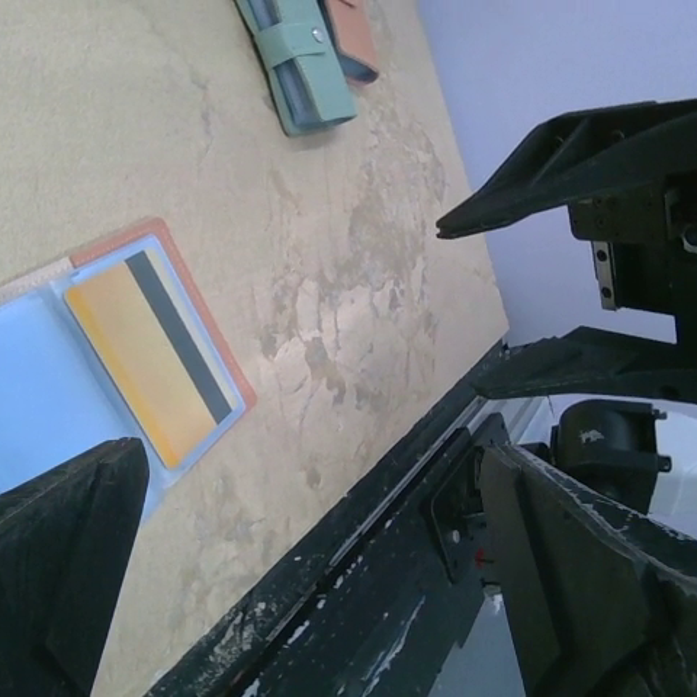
<question>If someone said the green wallet located at 301,66 is farther from the camera than the credit card located at 144,356, would they be right or wrong?
A) right B) wrong</question>
<answer>A)</answer>
<question>As the camera sees it, are both 'the gripper isn't right of the credit card located at 144,356' and 'the credit card located at 144,356 isn't left of the gripper' true?
A) no B) yes</question>
<answer>A)</answer>
<question>A helper must lay a rope straight from the camera to one object. Which requires the shortest rope, the green wallet located at 301,66 or the credit card located at 144,356?
A) the credit card B) the green wallet</question>
<answer>A)</answer>
<question>Is it true that the credit card located at 144,356 is anywhere but the left half of the image?
A) no B) yes</question>
<answer>A)</answer>
<question>To crop the credit card located at 144,356 out of the photo while keeping the green wallet located at 301,66, which edge should you trim from: top or bottom?
A) top B) bottom</question>
<answer>B)</answer>
